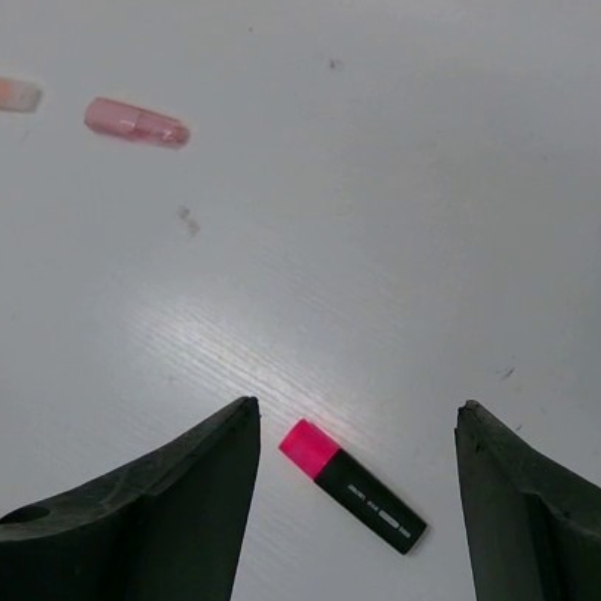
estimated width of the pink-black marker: 2.6 cm
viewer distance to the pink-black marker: 37.1 cm
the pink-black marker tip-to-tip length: 10.4 cm
